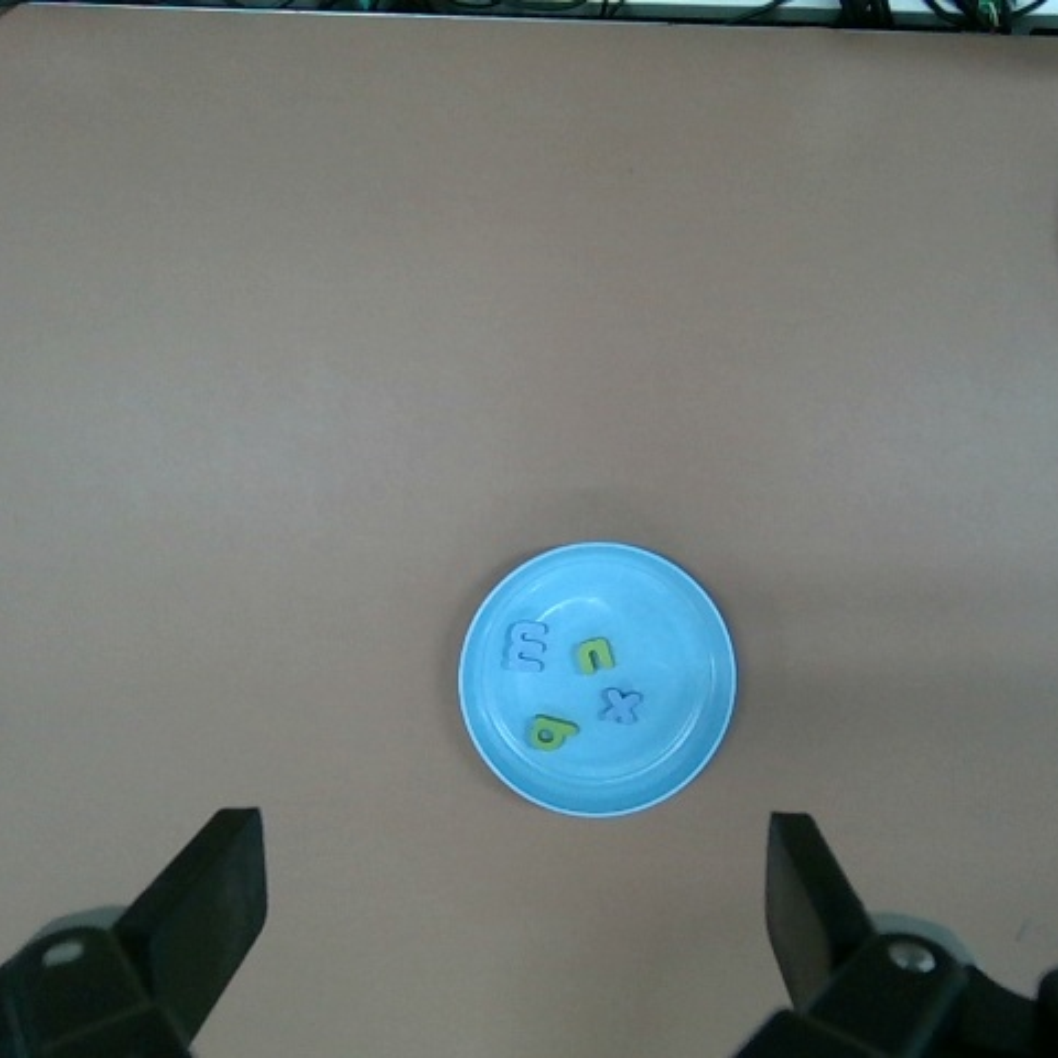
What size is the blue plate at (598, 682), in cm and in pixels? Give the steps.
Physical size ≈ 20.0 cm
Edges: (499, 777), (694, 582)
Size in pixels = √((694 − 499)² + (777 − 582)²) = 276 px
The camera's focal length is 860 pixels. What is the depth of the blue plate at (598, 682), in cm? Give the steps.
Distance = focal length × physical size ÷ size in pixels = 860 × 20.0 ÷ 276 = 62.3 cm
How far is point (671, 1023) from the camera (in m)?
0.654
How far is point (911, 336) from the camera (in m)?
0.644
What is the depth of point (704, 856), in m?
0.650
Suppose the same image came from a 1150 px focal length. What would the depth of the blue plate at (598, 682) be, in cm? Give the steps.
Distance = focal length × physical size ÷ size in pixels = 1150 × 20.0 ÷ 276 = 83.3 cm
